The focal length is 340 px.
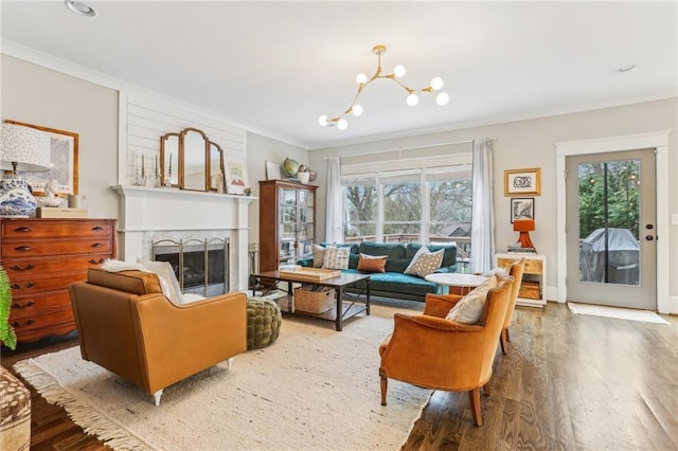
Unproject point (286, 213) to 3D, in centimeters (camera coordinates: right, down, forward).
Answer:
(-87, -20, 561)

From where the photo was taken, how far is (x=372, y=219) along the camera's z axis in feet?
20.0

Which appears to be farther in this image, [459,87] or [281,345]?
[459,87]

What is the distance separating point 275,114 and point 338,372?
3655 millimetres

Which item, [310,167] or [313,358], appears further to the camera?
[310,167]

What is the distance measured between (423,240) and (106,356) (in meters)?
4.52

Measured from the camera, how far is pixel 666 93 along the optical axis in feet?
13.0

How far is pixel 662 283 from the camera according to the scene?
4.05 meters

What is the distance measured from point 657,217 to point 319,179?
496 centimetres

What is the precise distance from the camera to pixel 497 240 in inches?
194

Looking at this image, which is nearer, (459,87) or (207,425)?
(207,425)

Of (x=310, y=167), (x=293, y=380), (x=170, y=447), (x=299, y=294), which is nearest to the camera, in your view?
(x=170, y=447)

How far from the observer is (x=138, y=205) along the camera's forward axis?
3.81m

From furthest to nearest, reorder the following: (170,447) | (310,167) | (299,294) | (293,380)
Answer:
1. (310,167)
2. (299,294)
3. (293,380)
4. (170,447)

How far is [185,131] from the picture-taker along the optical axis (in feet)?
14.3

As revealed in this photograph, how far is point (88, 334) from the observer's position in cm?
225

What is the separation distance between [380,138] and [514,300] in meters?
3.87

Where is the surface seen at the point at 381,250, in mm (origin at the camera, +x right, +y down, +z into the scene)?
(664, 385, 5207)

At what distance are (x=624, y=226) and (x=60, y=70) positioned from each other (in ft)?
21.6

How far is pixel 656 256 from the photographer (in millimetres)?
4102

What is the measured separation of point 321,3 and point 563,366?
10.6 ft

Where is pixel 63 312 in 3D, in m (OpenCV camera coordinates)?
(-2.39, 0.76, 2.92)

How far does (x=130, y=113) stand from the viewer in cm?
380
